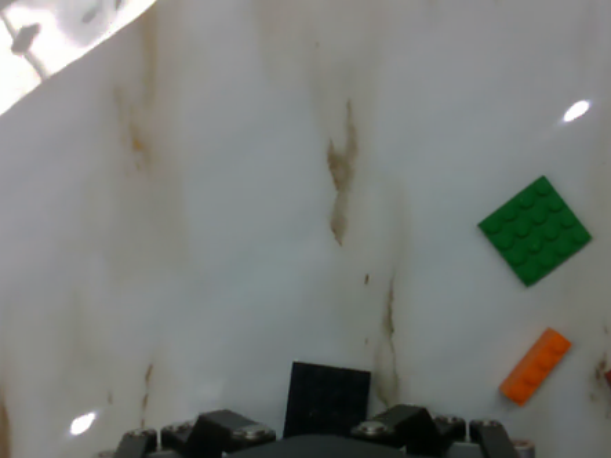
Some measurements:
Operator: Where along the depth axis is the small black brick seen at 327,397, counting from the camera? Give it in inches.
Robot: about 9.7 inches
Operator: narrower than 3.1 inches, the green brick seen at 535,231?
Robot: yep
